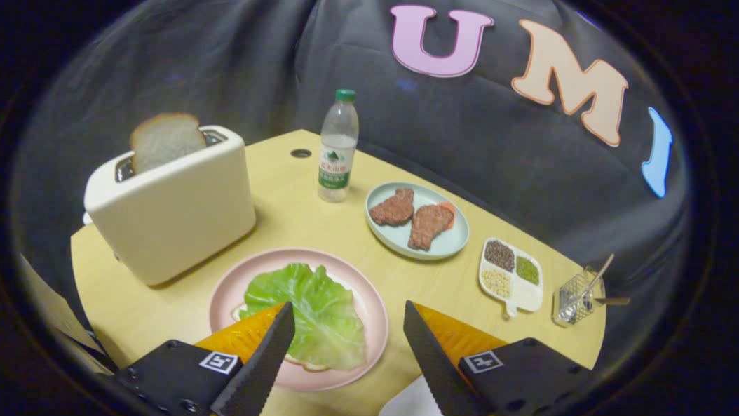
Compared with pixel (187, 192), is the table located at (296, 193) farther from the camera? Yep
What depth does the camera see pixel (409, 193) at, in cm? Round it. 49 centimeters from the camera.
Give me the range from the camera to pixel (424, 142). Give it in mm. That's 659 millimeters.
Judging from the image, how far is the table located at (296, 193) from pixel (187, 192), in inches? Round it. 10 inches
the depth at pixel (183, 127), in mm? Around 176 millimeters.
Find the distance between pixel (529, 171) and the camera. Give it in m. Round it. It's roughly 0.51 meters from the lens.
